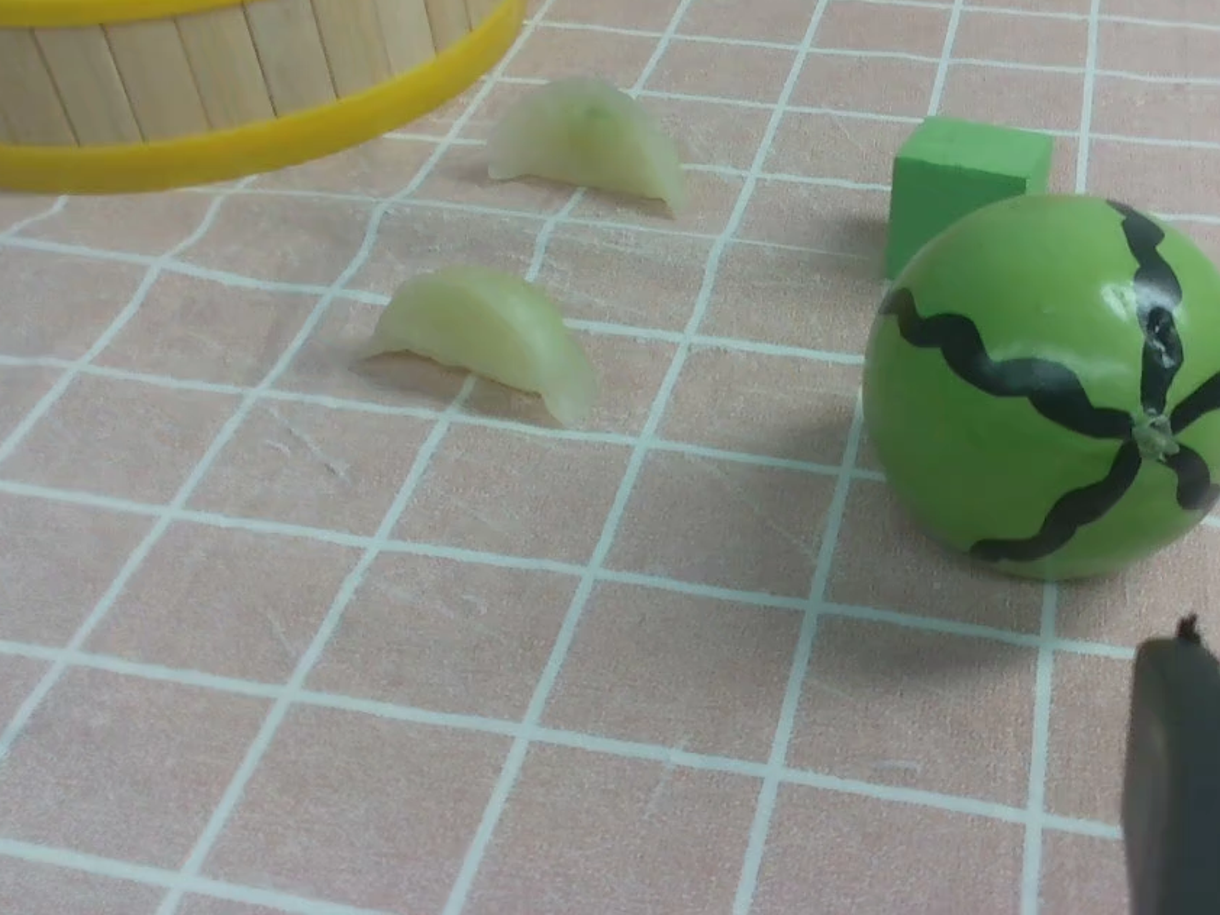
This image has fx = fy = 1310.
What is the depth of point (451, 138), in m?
0.412
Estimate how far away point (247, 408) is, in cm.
32.1
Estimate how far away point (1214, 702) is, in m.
0.097
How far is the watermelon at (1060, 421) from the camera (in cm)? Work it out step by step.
Actual size ≈ 7.6 cm
Edges: (1060, 196), (1060, 578)
Size in the image = 578 - 196 = 382 px
Distance = focal length * actual size / size in the image = 1310 * 7.6 / 382 = 26.1 cm
